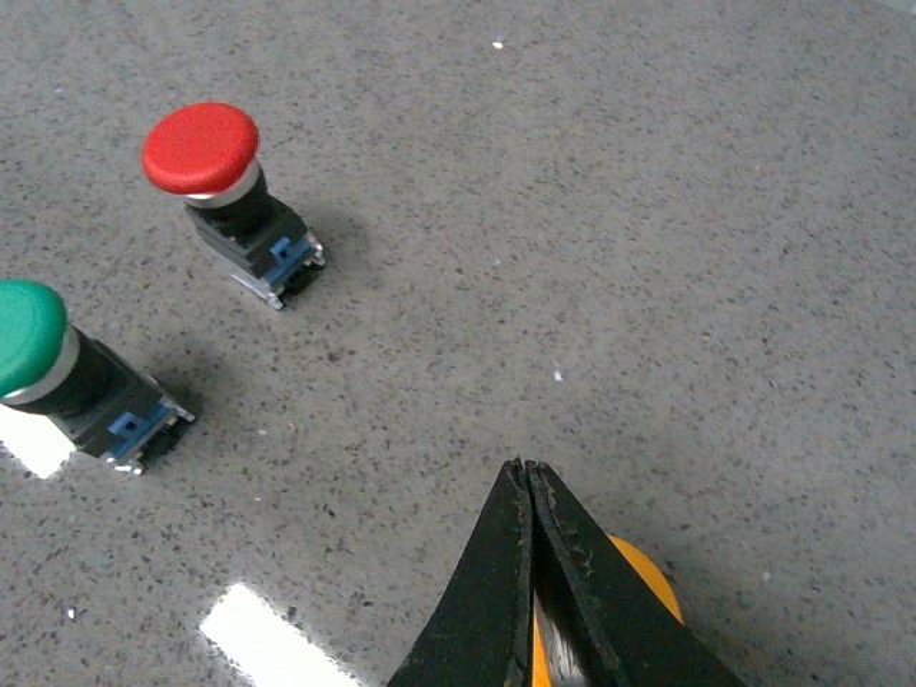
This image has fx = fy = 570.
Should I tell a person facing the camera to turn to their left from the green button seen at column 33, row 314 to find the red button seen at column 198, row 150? yes
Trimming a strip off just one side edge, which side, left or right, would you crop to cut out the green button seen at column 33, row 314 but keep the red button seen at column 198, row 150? left
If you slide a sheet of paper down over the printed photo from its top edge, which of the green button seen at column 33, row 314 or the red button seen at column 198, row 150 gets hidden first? the red button
